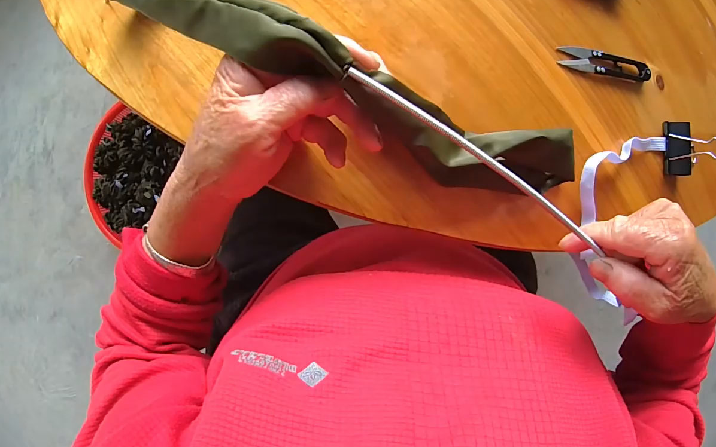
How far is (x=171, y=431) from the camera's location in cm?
13.9

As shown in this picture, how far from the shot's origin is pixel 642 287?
6.33 inches

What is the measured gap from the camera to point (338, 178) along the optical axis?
9.89 inches

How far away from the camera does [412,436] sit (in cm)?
15.1

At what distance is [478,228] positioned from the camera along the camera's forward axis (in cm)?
25.7

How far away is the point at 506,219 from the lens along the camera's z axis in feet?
0.838

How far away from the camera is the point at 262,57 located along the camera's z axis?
0.572ft

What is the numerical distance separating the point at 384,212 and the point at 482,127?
94 mm

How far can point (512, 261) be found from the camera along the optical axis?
19.82 inches

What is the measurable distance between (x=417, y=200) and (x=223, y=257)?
300 mm

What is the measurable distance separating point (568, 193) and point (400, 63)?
0.164 meters

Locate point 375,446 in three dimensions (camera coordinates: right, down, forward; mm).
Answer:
(7, 102, 145)

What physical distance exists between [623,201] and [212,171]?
0.312 meters

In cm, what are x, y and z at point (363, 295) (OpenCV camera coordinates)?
(0.4, 4.5, 22.6)

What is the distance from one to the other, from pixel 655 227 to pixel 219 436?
0.784ft

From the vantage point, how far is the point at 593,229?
18.0 centimetres

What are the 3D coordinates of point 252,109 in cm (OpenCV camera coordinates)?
(-5.1, -5.4, 16.7)
